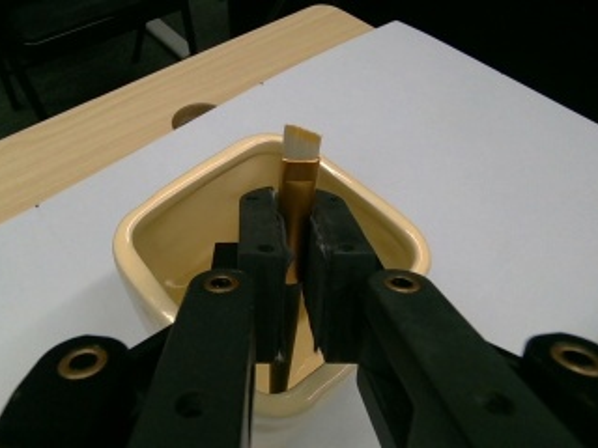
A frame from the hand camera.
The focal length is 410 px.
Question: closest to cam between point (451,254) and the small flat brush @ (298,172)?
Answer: The small flat brush @ (298,172).

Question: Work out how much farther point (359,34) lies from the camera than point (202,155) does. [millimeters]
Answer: Roughly 156mm.

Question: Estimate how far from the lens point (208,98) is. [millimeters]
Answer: Roughly 363mm.

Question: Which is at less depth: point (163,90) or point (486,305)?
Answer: Point (486,305).

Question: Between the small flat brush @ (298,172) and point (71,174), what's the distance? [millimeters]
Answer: Roughly 261mm.

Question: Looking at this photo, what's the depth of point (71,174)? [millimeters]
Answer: Roughly 295mm.

